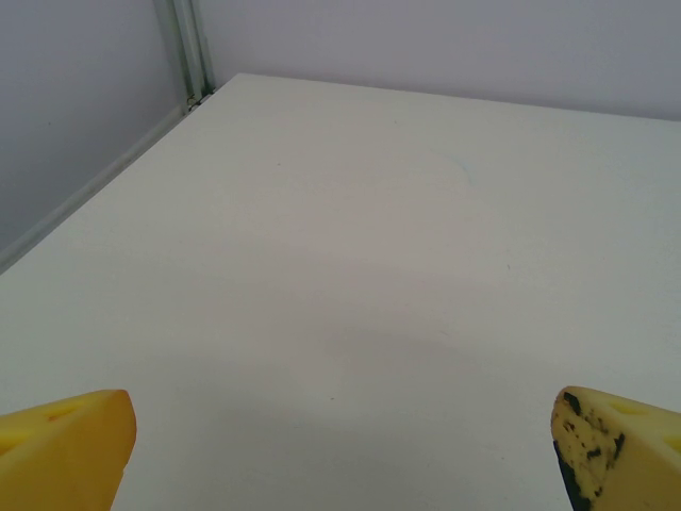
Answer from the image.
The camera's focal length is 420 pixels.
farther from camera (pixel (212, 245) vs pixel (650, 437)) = pixel (212, 245)
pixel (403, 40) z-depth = 0.408m
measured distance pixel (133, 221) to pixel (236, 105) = 0.177m
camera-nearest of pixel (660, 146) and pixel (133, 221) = pixel (133, 221)
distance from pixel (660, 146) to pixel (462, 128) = 0.162m
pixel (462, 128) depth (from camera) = 0.365m
